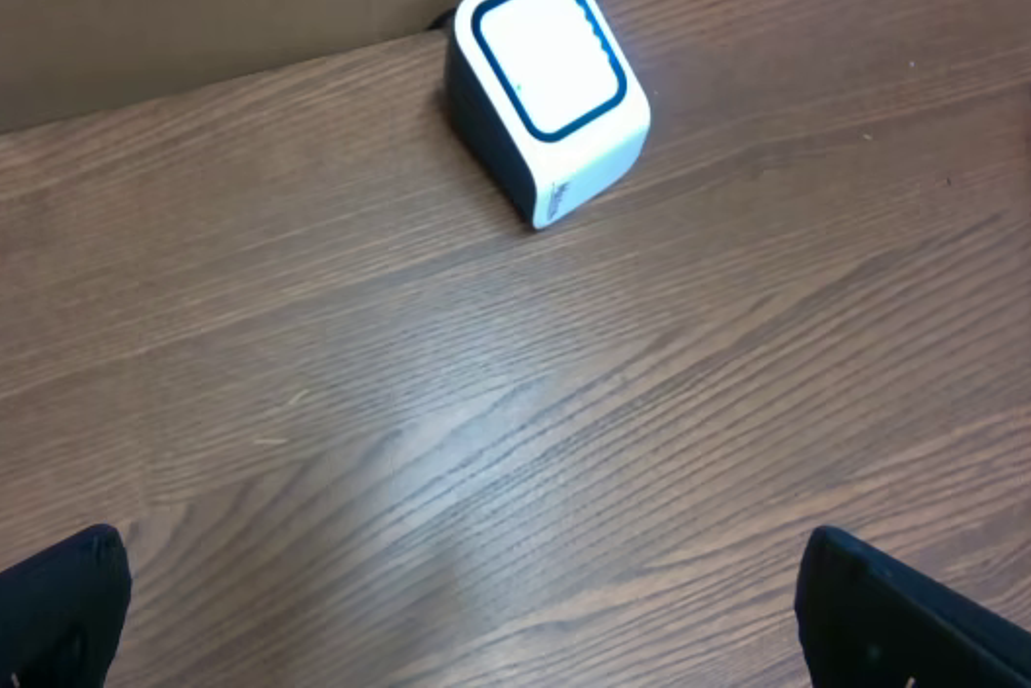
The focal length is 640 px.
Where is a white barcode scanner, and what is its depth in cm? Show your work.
Pixel: (549, 104)
Endpoints: (462, 135), (620, 49)
Span in the image = √((620 − 462)² + (135 − 49)²) = 180 px
Actual span ≈ 10.5 cm
Distance = focal length × actual span / span in the image = 640 × 10.5 / 180 = 37.3 cm
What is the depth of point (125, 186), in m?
0.391
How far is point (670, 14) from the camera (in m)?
0.469
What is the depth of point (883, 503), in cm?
38.0
